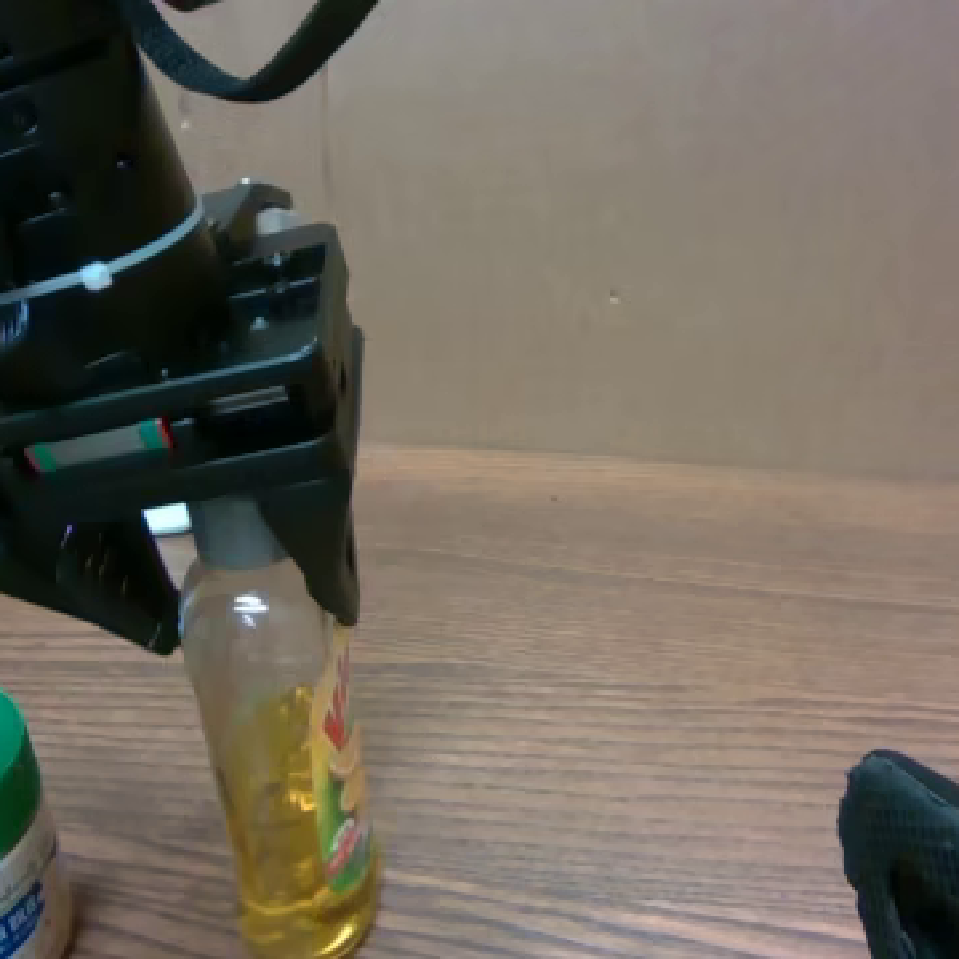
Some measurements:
If this image were split down the middle into two tiles, which tile would hold the bottle at (265, 643), right or left?

left

To put the bottle at (265, 643) dead centre, is aiming the camera a bit more to the right the correct fix?

no

